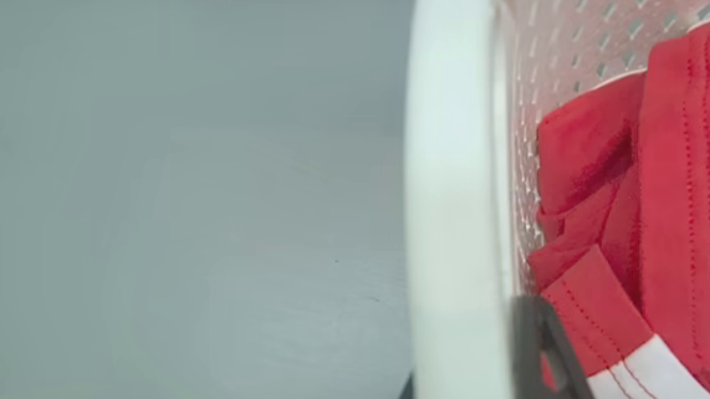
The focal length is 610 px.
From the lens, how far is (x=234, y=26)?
27.6 cm

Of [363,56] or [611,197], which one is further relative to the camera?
[363,56]

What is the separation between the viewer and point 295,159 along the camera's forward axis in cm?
26.0

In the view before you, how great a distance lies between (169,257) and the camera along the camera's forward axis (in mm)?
261

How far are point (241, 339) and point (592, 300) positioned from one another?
153 millimetres

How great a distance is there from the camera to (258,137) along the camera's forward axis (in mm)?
265

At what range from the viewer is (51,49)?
0.944ft

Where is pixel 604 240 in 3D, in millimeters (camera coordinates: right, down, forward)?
(63, 10, 146)

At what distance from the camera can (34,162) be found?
10.98 inches

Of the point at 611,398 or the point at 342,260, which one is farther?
the point at 342,260

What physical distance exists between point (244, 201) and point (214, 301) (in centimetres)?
4.1

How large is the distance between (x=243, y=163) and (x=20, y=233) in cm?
9.3

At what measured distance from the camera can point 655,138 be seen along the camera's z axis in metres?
0.14

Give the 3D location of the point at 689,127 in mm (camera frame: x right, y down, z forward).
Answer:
(78, -18, 134)

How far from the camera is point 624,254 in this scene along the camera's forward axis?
14.0 cm

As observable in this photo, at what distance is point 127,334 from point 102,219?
0.158 ft

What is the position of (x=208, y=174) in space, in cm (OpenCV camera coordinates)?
(-5.7, -0.9, 26.6)

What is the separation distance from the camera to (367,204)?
246 millimetres

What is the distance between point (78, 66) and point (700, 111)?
0.24m

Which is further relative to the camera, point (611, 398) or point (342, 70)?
point (342, 70)
